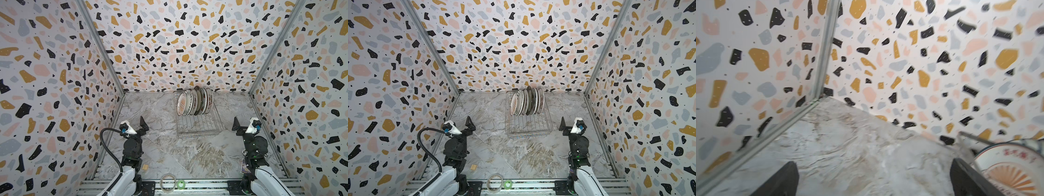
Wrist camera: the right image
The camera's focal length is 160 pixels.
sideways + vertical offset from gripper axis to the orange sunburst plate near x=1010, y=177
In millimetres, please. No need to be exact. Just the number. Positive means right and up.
[291, -228]

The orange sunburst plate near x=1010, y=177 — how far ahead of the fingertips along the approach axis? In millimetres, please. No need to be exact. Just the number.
143

